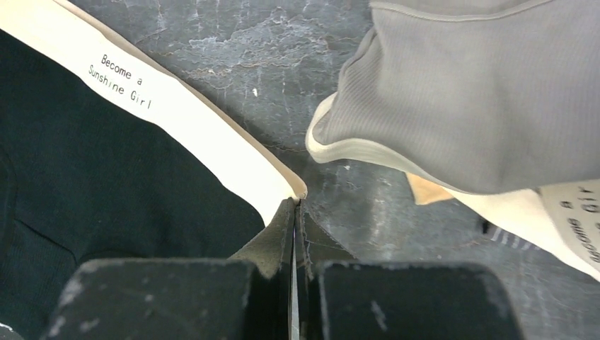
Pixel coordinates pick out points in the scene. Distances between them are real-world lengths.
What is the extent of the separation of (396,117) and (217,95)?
12.7cm

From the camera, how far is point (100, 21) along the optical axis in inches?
8.80

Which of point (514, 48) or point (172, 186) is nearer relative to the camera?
point (514, 48)

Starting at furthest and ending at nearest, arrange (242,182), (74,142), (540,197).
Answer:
(74,142), (242,182), (540,197)

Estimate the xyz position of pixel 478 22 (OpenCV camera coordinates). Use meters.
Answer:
(0.084, -0.069, 0.141)

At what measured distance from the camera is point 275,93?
205 millimetres

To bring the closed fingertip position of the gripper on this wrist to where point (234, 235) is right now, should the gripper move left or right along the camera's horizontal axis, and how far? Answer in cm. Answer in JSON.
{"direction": "left", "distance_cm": 4.2}

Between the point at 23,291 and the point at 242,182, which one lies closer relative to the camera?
the point at 242,182

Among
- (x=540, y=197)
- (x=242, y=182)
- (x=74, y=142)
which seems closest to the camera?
(x=540, y=197)

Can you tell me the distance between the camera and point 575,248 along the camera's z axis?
14.7 cm

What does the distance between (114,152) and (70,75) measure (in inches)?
2.54

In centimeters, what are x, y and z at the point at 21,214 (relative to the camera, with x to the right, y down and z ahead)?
(-21.4, 3.3, 23.4)

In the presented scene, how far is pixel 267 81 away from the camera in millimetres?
205

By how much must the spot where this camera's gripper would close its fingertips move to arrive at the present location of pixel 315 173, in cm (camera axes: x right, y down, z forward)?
(1.3, -1.5, 5.3)

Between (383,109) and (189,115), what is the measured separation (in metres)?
0.124

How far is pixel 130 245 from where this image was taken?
0.222 meters

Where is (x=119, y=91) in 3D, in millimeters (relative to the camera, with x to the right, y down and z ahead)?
(-123, -55, 208)

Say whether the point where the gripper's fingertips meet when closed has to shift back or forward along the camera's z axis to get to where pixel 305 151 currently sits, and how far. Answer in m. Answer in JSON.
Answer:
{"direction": "forward", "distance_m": 0.054}

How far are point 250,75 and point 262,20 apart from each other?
0.037m

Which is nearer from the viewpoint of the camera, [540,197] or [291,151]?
[540,197]

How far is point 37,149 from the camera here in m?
0.229

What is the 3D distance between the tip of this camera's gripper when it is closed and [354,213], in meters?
0.064

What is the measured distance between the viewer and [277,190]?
0.590 ft

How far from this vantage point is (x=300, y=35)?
0.659 ft

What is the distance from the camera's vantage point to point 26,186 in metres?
0.232

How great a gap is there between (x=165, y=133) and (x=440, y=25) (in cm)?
17.9

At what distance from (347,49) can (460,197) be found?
0.369ft
